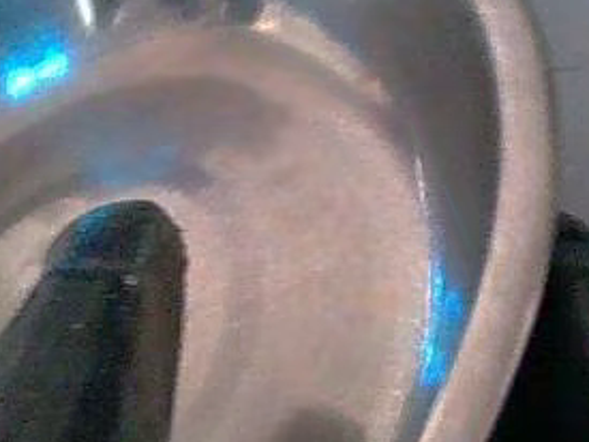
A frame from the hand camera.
Is the spot at pixel (328, 415) more remote from the camera than the spot at pixel (523, 172)?
=> yes
Is the spot at pixel (401, 400) more remote from the camera than the spot at pixel (545, 226)?
=> yes
Is the spot at pixel (348, 297) more remote from the camera than the spot at pixel (450, 415)?
=> yes
How far off is the spot at pixel (266, 172) from whoever took this picture in cm? Tell me briefly.
=> 14.7 centimetres.
In the actual world, the spot at pixel (348, 297) is how far from the spot at pixel (401, 400) in cm? Tell me briefly.
=> 2.0 centimetres or so.
